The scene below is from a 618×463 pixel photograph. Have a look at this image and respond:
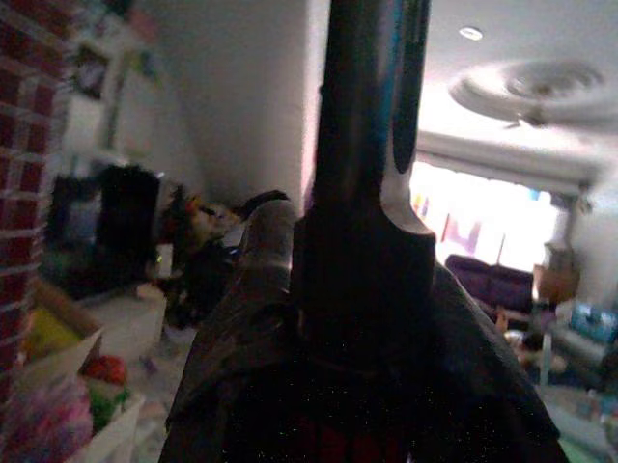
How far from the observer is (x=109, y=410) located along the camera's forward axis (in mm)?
921

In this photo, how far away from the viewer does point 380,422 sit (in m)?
0.061

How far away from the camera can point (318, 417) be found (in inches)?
2.42

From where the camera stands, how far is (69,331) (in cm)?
94.6

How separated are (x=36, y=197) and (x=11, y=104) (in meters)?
0.109

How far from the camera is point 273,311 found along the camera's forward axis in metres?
0.064

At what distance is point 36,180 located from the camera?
1.526 feet

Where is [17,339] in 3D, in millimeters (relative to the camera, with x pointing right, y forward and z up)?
(-371, 490, -138)

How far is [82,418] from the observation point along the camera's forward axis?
800 mm

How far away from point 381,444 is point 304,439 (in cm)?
1.2

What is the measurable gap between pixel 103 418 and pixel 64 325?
0.243 m

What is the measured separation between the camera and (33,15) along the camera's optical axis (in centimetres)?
42.2

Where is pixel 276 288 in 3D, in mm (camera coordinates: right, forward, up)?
(-6, 68, -10)

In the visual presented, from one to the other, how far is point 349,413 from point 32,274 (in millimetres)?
563

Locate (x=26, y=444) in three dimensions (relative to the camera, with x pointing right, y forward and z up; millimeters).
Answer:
(-511, 698, -383)

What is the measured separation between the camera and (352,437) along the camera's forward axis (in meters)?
0.061

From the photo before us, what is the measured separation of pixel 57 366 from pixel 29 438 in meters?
0.154
